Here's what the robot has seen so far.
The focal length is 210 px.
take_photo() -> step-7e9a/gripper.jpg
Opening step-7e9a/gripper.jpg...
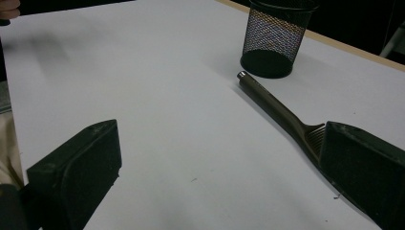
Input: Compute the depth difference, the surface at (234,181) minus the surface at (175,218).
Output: 2.5 centimeters
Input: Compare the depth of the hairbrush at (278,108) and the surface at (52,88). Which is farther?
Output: The surface at (52,88)
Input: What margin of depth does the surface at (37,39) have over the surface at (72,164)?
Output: 31.6 centimeters
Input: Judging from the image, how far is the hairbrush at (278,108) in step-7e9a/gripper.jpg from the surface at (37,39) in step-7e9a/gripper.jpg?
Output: 43.0 centimeters
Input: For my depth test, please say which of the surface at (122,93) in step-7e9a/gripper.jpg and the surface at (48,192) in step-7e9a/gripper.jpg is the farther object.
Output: The surface at (122,93) in step-7e9a/gripper.jpg
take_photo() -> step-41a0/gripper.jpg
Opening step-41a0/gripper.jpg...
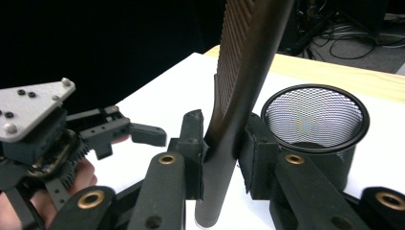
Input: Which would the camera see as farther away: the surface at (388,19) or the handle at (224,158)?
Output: The surface at (388,19)
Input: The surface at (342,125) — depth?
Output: 21.1 centimeters
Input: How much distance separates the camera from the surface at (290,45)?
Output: 142.5 centimeters
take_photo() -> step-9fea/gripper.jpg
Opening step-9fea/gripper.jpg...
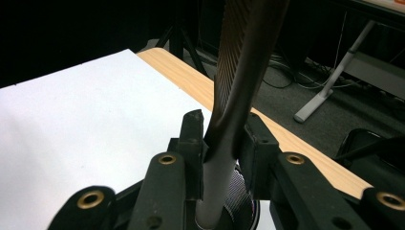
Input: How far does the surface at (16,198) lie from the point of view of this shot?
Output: 26.1 centimeters
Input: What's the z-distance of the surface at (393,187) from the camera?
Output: 57.9 centimeters
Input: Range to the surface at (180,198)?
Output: 5.4 centimeters
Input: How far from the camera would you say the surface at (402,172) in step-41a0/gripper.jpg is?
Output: 22.0 centimeters
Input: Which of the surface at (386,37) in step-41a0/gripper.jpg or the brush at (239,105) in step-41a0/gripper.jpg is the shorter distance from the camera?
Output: The brush at (239,105) in step-41a0/gripper.jpg
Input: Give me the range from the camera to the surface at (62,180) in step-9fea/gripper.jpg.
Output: 28.1 centimeters
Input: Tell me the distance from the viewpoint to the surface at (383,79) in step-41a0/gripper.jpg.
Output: 34.9 centimeters
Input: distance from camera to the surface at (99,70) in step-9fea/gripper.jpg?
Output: 45.6 centimeters
